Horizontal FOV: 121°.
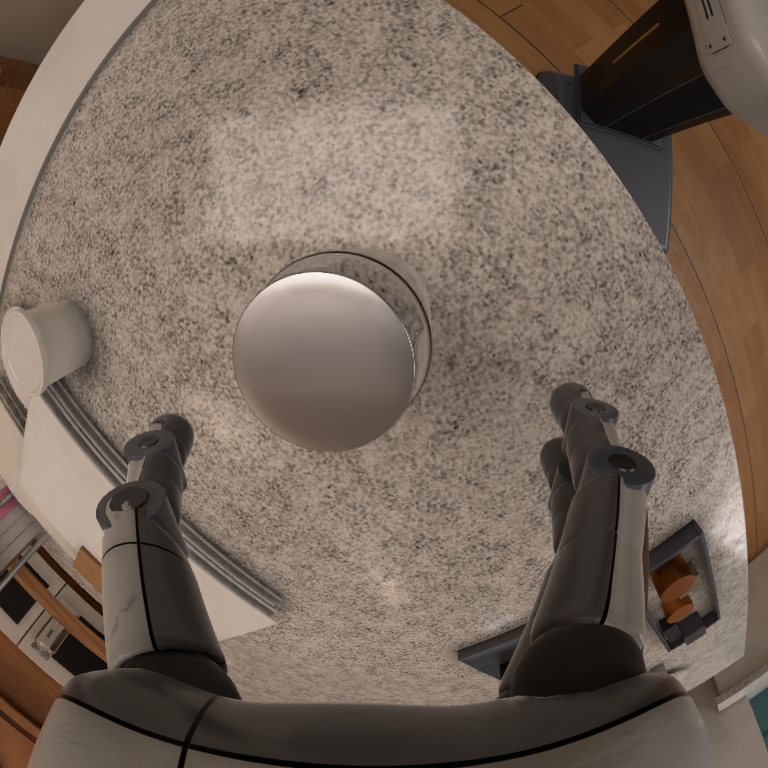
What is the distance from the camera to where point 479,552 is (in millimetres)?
394

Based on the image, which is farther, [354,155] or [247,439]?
[247,439]

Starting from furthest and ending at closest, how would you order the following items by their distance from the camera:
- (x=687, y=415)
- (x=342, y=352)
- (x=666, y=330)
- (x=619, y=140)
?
(x=619, y=140) > (x=687, y=415) > (x=666, y=330) > (x=342, y=352)

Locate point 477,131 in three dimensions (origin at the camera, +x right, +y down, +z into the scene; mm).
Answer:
(76, -204, 238)

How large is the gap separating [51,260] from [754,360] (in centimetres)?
234.4

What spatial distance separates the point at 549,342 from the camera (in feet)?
0.972

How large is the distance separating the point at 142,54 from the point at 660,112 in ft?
3.224

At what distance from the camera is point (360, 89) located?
0.233 meters

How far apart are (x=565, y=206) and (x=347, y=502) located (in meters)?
0.362

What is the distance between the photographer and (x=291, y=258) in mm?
294

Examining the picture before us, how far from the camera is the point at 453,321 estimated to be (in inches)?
11.81

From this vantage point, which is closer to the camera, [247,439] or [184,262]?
[184,262]

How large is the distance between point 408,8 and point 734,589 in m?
1.054

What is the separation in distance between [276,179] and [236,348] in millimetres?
197

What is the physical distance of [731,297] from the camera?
102.2cm

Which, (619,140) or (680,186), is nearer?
(619,140)

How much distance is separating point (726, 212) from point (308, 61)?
167.9cm

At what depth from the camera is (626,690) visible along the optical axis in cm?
2.2

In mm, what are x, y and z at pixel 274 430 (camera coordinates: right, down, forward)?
(-53, 23, 170)

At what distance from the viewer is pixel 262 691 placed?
2.275 feet

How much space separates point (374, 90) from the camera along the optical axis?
0.233 m

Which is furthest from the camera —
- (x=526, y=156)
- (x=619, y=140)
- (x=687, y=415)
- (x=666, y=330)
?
(x=619, y=140)

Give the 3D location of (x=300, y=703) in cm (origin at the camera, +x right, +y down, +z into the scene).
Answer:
(-1.0, 3.7, 3.0)
